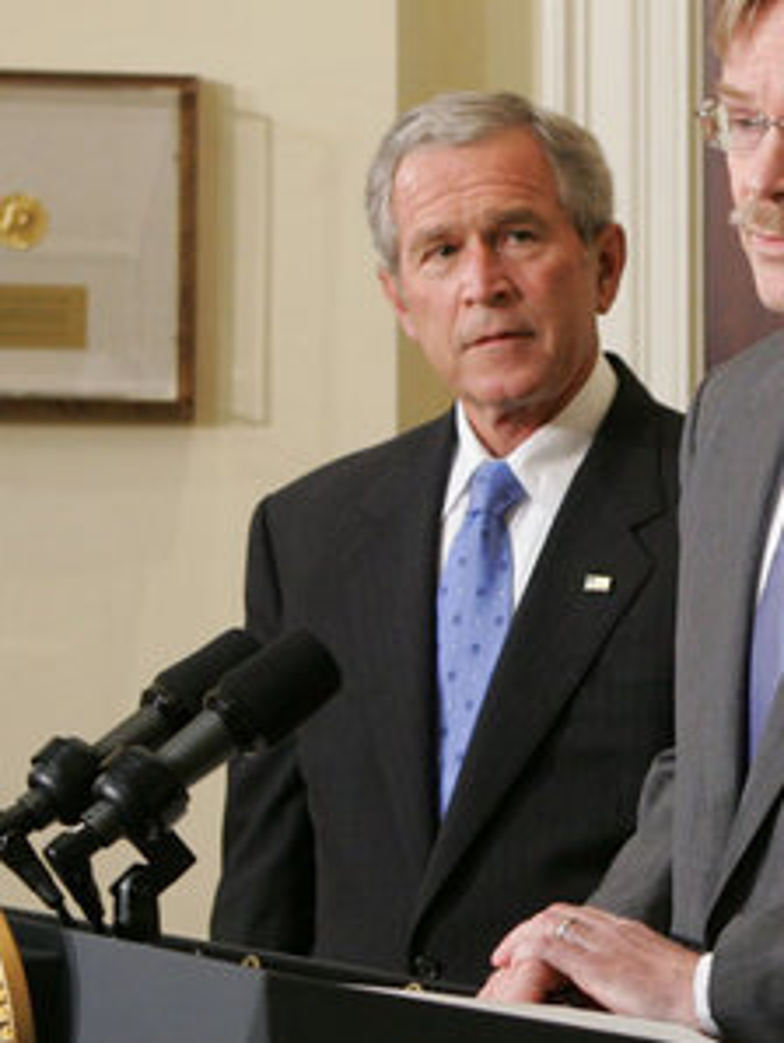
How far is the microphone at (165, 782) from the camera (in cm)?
319.2
